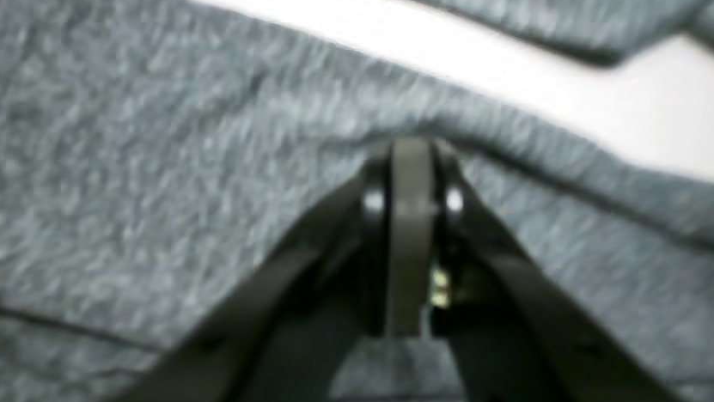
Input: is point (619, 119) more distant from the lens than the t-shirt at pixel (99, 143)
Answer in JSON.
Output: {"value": true}
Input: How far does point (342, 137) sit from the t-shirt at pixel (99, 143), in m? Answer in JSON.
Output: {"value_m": 0.075}
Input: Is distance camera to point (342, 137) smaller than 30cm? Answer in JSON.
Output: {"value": true}
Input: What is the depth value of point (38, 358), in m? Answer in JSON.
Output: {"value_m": 0.140}
